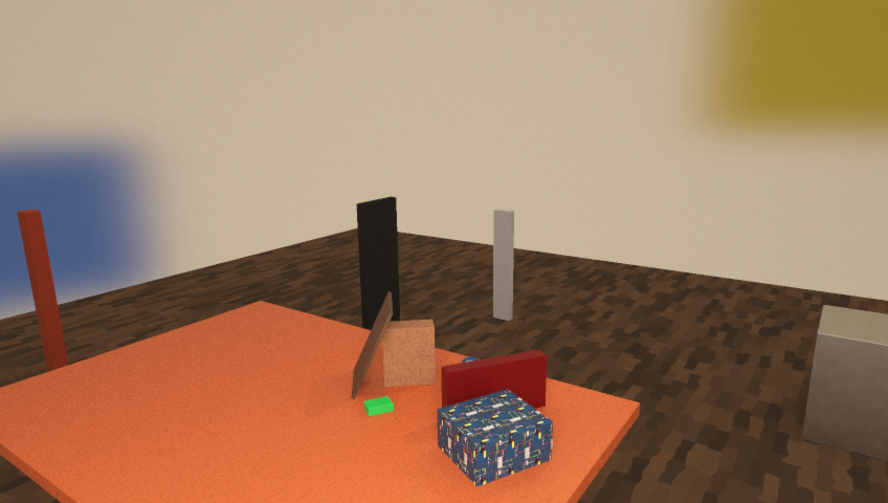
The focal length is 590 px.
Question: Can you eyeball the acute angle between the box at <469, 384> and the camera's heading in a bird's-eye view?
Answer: around 70 deg

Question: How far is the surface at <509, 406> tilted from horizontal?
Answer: around 0 deg

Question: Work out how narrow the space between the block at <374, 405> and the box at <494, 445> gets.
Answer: around 14.6 cm

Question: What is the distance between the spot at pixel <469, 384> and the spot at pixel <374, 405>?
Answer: around 19.0 cm

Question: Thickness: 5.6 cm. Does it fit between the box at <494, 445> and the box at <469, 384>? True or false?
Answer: false

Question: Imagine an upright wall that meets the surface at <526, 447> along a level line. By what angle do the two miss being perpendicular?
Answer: around 90 deg

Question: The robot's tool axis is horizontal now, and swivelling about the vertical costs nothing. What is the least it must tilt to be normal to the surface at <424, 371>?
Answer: around 0 deg

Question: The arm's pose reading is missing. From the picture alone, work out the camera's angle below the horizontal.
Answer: around 14 deg

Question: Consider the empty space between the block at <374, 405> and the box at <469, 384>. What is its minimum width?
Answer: around 9.7 cm

